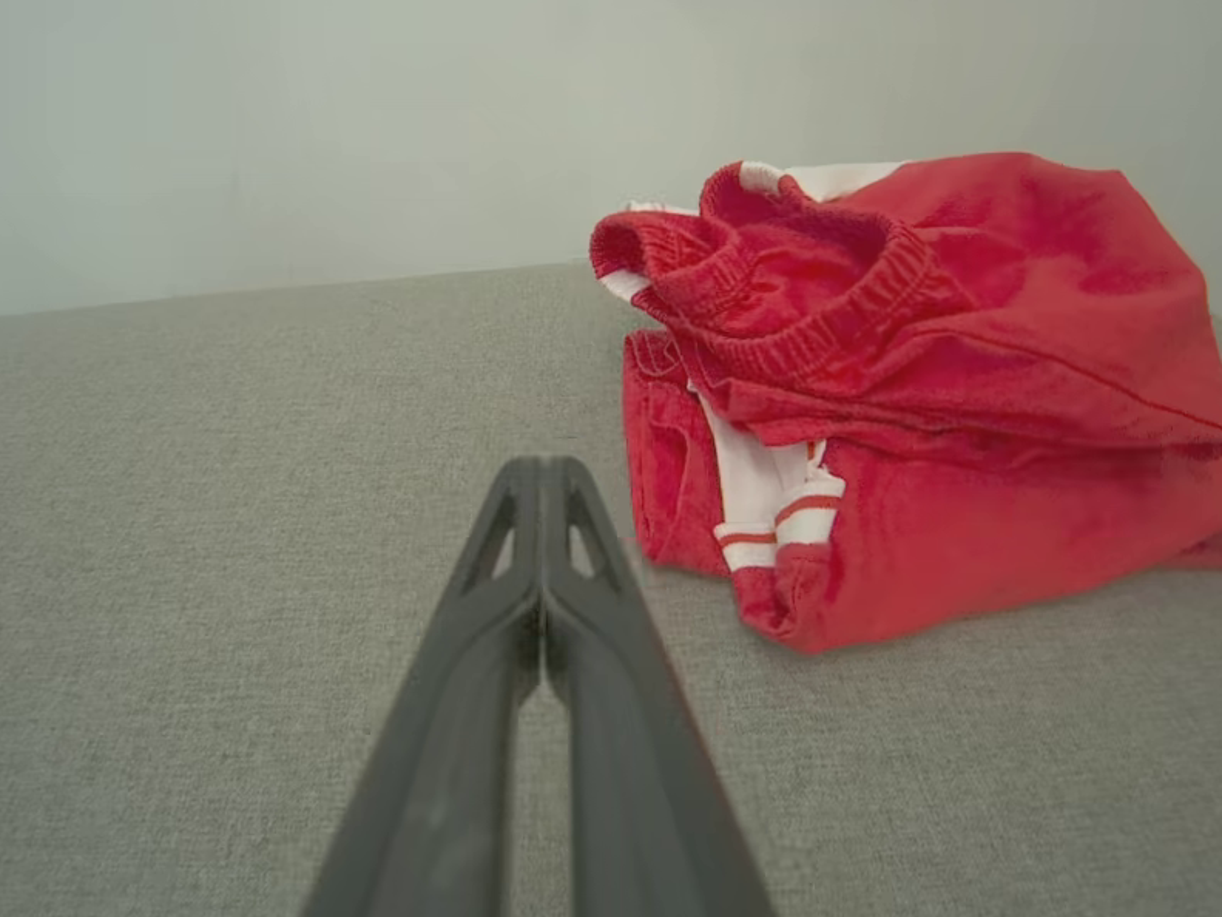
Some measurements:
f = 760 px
1. Before I do anything, I need to know how wide the garment seen at (938, 388) is. (in centimetres)
18.5
2. Camera distance of the garment seen at (938, 388), in centimetres?
22.4
